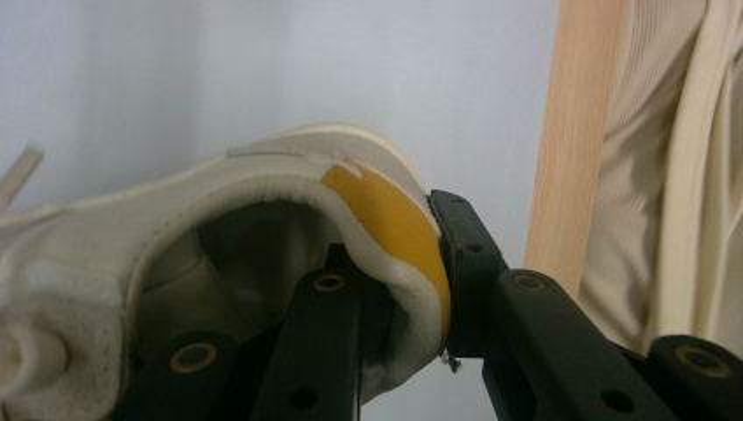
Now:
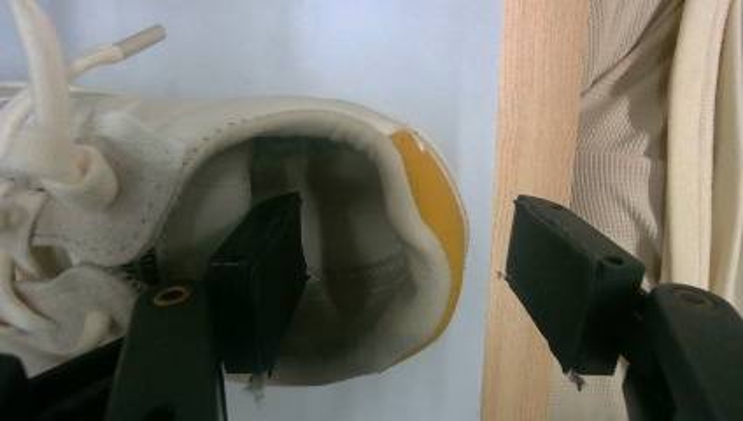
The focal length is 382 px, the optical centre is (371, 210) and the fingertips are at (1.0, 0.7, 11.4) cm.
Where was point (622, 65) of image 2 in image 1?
[632, 125]
